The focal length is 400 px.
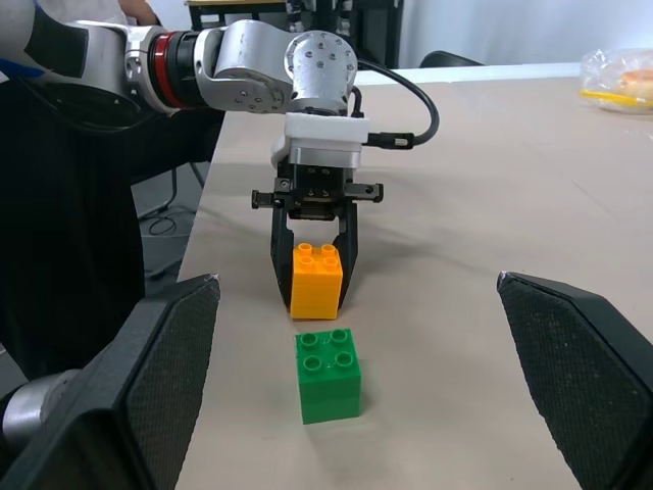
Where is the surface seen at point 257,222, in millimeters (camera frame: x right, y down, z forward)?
(-56, -21, 363)

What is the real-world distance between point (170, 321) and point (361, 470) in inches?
6.12

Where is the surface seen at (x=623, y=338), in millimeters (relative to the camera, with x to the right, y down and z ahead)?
(50, 15, 67)

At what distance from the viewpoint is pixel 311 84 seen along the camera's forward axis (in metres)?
0.280

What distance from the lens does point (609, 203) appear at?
385mm

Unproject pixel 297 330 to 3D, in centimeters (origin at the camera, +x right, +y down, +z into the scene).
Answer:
(-1.5, 5.4, 25.9)

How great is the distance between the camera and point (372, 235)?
1.115 feet

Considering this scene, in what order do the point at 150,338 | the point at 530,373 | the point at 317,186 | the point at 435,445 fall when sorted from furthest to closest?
the point at 317,186
the point at 435,445
the point at 530,373
the point at 150,338

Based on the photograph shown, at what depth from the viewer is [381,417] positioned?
0.210 m

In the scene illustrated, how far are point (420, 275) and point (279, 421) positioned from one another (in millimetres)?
150

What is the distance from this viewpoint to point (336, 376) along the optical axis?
0.187 meters

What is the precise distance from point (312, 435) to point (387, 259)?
15.2cm

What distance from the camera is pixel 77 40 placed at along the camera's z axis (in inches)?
11.45

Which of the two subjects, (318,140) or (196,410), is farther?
(318,140)

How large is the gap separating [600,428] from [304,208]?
0.236 m

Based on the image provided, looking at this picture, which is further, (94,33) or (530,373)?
(94,33)

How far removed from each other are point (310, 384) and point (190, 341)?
11.6cm

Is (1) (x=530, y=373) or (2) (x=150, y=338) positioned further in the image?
(1) (x=530, y=373)

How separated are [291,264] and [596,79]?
673 mm

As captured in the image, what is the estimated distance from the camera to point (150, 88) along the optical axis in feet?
1.043

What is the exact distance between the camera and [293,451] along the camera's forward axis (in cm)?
19.5

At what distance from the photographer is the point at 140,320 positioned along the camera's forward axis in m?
0.070

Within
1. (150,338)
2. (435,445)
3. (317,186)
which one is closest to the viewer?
(150,338)
